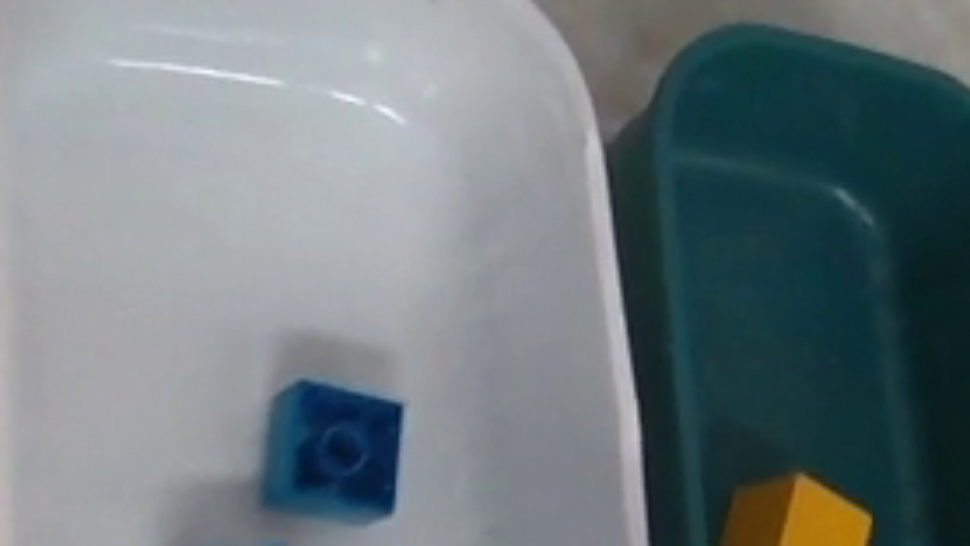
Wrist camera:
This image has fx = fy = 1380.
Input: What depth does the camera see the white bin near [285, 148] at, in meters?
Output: Approx. 0.400 m.
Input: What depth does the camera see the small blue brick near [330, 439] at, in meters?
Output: Approx. 0.369 m.
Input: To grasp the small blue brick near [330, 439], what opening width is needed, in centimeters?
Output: Approx. 3.6 cm.
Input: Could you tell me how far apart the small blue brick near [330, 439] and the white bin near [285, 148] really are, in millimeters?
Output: Approx. 91 mm.
